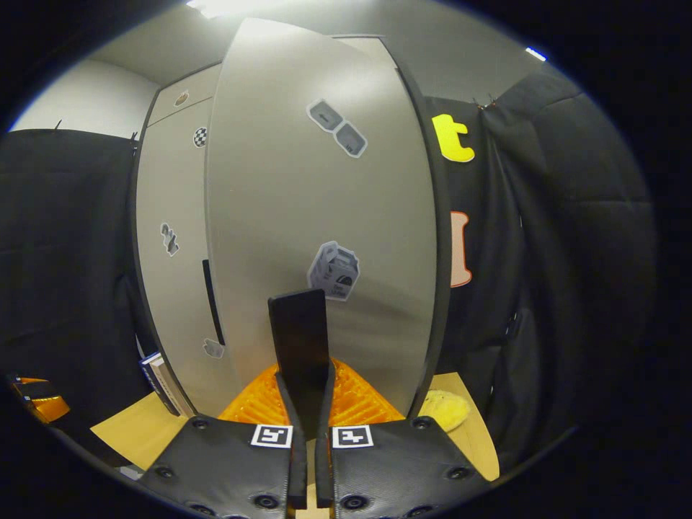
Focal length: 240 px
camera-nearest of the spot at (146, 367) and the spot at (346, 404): the spot at (346, 404)
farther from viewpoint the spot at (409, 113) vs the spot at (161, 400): the spot at (161, 400)
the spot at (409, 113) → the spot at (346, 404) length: 335 millimetres
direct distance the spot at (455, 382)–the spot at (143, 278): 1037 millimetres
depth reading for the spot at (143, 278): 302 millimetres
